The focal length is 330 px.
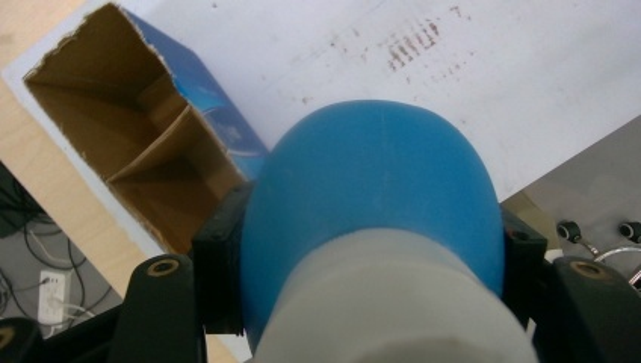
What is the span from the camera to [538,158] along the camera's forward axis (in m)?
0.427

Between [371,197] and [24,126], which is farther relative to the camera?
[24,126]

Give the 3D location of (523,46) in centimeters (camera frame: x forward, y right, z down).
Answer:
(40.2, 25.1, -16.8)

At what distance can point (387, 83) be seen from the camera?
1.350 feet

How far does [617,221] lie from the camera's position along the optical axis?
109.9 centimetres

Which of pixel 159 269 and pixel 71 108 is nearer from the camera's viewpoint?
pixel 159 269

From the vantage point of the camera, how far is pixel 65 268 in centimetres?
123.8

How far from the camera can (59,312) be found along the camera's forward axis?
4.175ft

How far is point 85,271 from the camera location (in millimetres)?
1240

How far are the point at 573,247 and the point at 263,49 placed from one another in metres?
1.236

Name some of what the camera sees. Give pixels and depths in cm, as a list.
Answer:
- inner cardboard divider (144, 162): 28.7 cm

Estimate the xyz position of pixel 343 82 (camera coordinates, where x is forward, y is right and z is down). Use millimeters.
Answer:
(412, 29, -125)

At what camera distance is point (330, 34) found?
401mm

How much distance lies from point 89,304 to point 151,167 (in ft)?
4.201

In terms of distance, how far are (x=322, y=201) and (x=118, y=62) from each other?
347 millimetres

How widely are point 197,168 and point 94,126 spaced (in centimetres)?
14.0

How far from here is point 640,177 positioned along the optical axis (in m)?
1.072

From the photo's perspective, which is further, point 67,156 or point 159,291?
point 67,156
